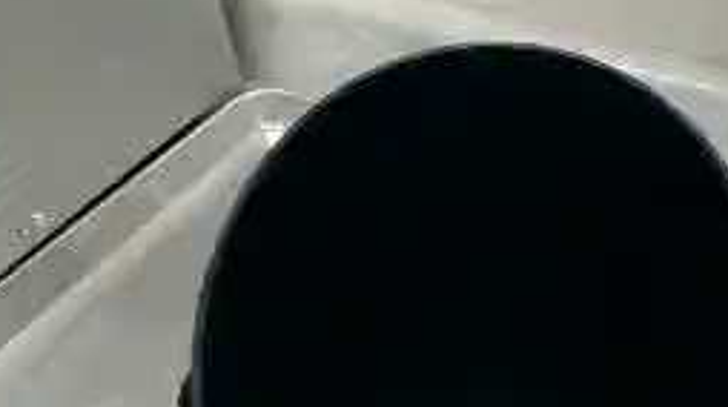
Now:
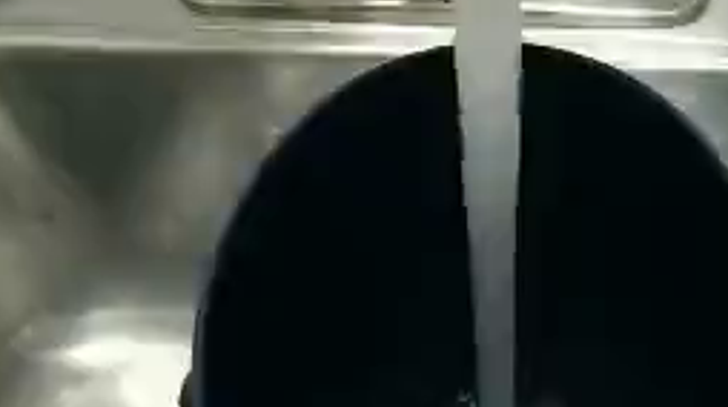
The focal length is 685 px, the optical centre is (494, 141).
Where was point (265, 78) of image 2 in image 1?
out of view
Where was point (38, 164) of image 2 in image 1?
out of view
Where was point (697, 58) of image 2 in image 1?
out of view
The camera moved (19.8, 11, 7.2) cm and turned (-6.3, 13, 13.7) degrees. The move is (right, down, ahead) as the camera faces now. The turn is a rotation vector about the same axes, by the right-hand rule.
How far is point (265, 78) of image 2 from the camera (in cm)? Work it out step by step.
Same point in image 1: out of view, so can't triangulate
Estimated depth ≈ 31.4 cm
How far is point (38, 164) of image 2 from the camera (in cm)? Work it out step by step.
Same point in image 1: out of view, so can't triangulate
Estimated depth ≈ 34.3 cm
